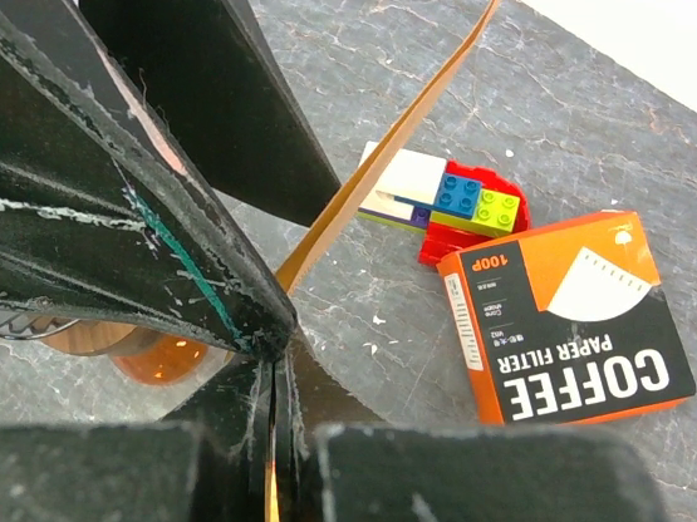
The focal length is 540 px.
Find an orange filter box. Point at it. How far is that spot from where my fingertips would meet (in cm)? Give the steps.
Where the fingertips would meet: at (275, 326), depth ~ 15.0 cm
Orange filter box: at (574, 354), depth ~ 37.0 cm
Forward = object depth - fingertip depth = 37.0 - 15.0 = 22.0 cm
Right of the fingertips ~ 20.3 cm
Down from the fingertips ~ 4.4 cm
Distance = sqrt(forward**2 + right**2 + down**2) = sqrt(22.0**2 + 20.3**2 + 4.4**2) = 30.3 cm
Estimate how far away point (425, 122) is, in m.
0.530
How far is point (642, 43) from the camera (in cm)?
51.6
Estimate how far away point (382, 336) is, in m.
0.458
